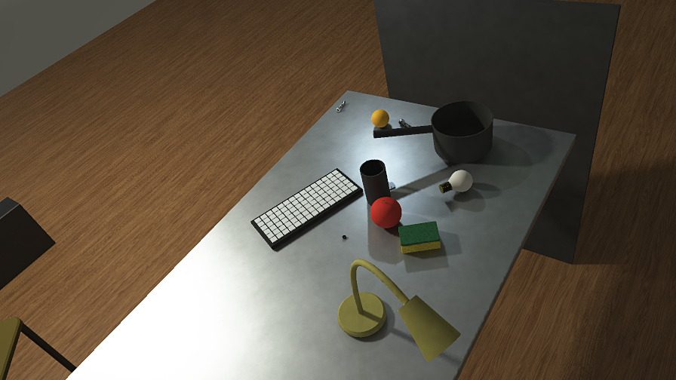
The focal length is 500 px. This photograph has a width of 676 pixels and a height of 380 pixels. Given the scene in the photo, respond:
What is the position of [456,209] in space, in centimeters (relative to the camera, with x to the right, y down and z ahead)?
(30.5, 5.2, 128.8)

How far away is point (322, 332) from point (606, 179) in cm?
193.7

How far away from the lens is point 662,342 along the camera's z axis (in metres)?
1.84

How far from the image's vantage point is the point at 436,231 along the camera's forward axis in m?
1.21

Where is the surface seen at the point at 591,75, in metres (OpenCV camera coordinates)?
(0.782, -0.353, 1.541)

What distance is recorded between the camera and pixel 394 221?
1253 mm

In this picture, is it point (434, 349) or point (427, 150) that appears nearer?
point (434, 349)

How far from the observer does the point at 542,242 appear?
7.099 feet

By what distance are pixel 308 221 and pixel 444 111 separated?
0.52 meters

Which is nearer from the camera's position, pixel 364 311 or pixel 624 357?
pixel 364 311

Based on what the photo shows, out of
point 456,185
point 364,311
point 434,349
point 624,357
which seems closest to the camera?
point 434,349

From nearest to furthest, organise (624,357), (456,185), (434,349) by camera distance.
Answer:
(434,349)
(456,185)
(624,357)

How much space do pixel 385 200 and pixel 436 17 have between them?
2.596 ft

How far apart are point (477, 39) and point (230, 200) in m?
1.75

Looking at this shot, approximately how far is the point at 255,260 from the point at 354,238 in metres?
0.27

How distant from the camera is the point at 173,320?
48.09 inches

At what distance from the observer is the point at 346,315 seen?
1110 mm

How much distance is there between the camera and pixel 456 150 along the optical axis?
1.38 metres

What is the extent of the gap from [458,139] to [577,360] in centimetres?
108.5

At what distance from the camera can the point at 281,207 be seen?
1.41 metres

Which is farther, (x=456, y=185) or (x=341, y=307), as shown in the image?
(x=456, y=185)

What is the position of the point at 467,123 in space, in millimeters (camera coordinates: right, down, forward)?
(390, -201, 1503)

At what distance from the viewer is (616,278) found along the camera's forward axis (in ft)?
6.77
